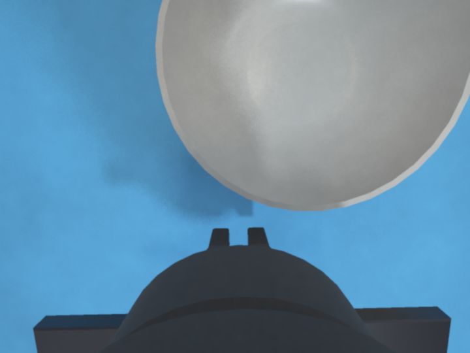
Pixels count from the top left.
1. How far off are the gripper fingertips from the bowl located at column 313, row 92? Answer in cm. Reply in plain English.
The gap between the jaw tips and the bowl located at column 313, row 92 is about 9.6 centimetres.
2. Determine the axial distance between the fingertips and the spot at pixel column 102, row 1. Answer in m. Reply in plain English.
Measured along the approach axis, the fingertips are short of the spot at pixel column 102, row 1 by 0.028 metres.
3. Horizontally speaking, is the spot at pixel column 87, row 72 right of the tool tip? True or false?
False.
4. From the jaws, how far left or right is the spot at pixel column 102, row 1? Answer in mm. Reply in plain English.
The left-right offset of the spot at pixel column 102, row 1 with respect to the end effector is 81 millimetres to the left.
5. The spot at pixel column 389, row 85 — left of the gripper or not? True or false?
False.
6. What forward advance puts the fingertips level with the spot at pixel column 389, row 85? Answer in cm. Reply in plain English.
The along-axis distance from the fingertips to the spot at pixel column 389, row 85 works out to 1.0 centimetres.
